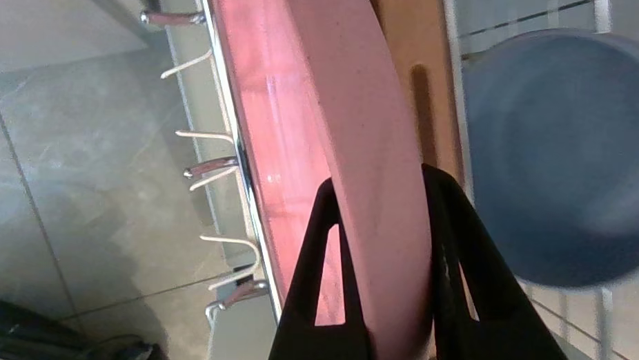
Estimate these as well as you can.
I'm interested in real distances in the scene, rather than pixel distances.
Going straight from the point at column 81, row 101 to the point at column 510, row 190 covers 0.664 metres.
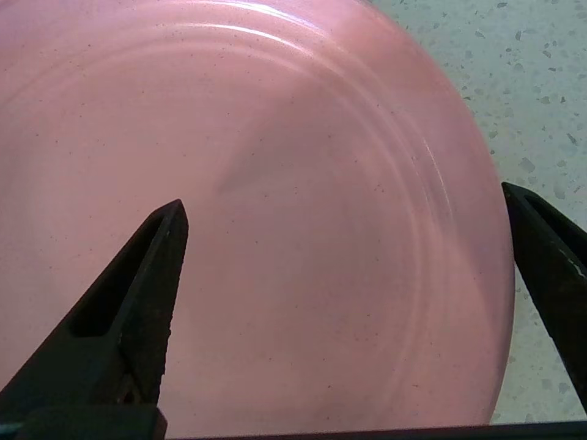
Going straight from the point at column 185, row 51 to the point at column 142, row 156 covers 0.044 metres.
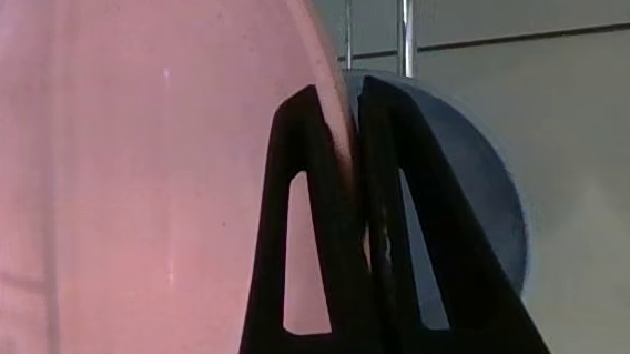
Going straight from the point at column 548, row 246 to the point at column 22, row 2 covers 0.281 metres.
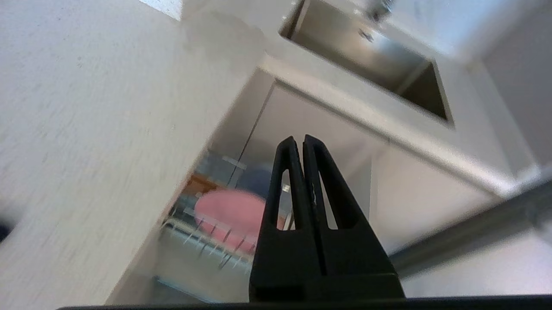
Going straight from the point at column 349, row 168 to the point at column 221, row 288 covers 0.580 metres.
